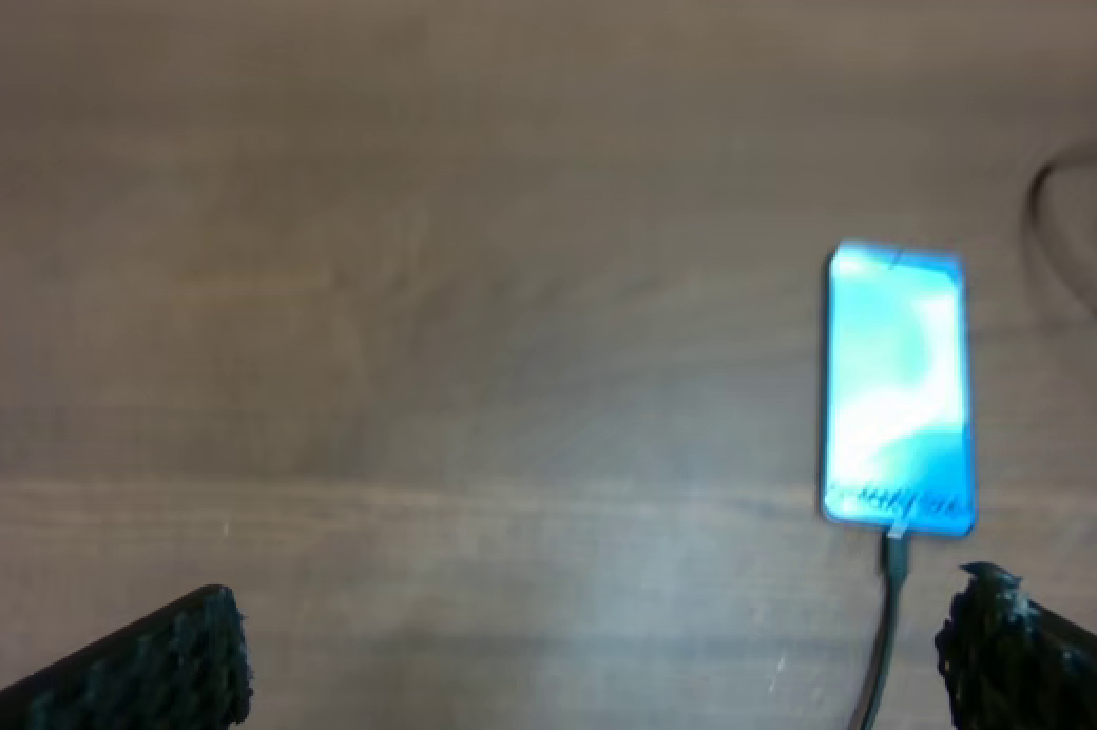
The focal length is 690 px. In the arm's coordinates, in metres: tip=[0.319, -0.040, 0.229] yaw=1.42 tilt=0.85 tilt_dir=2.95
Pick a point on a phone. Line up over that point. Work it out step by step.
Phone: at (899, 475)
Where the gripper would land: (549, 650)
Error right in the picture ≈ 0.174 m
Error up in the picture ≈ 0.083 m
Picture right, in the arm's axes = (cos(yaw), sin(yaw)) = (cos(1.42), sin(1.42)) = (0.150, 0.989)
Picture up, in the arm's axes = (-sin(yaw), cos(yaw)) = (-0.989, 0.150)
Move = error right × picture right + error up × picture up = 0.174 × (0.150, 0.989) + 0.083 × (-0.989, 0.150) = (-0.056, 0.185) m
New position = tip + move = (0.319, -0.040) + (-0.056, 0.185) = (0.263, 0.145) m
Length of the move = √((-0.056)² + 0.185²) = 0.193 m
Lined up already (within 0.02 m)? 0.193 ≥ 0.02, so no
